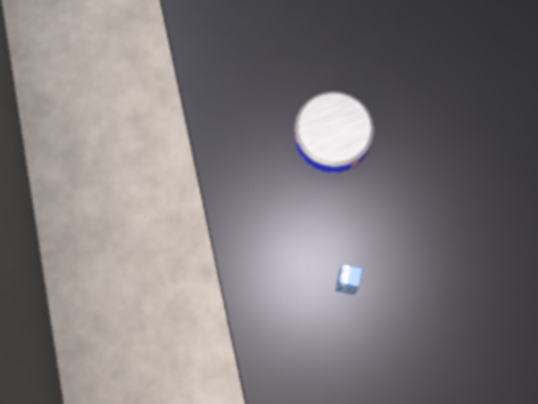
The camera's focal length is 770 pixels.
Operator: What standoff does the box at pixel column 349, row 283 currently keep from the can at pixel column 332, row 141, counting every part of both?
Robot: 11.1cm
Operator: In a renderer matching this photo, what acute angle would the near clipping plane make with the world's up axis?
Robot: 76°
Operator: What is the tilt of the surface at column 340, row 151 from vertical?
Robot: 89°
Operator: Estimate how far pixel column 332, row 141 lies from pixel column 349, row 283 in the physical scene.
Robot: 16.0cm
